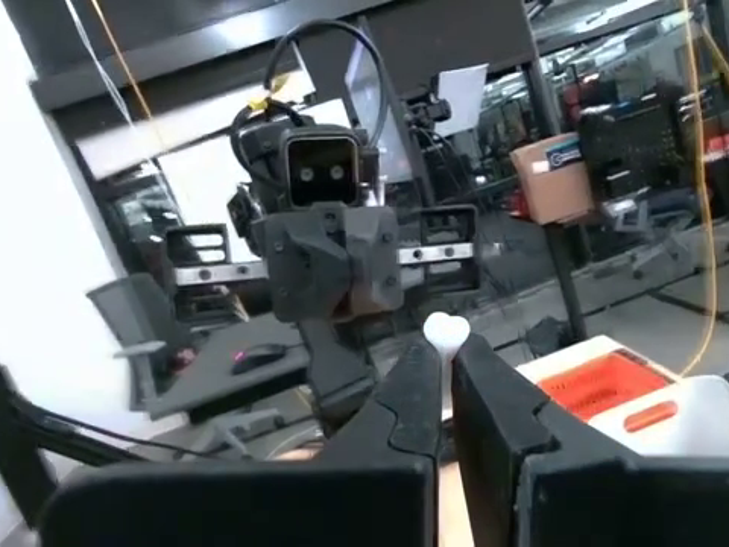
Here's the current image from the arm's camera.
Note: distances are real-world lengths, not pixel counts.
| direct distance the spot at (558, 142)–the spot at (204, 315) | 7 feet |
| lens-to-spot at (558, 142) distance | 7 feet |
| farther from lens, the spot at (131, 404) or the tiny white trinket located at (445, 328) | The spot at (131, 404) |
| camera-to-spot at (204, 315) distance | 1 foot |
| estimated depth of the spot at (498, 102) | 11 feet |
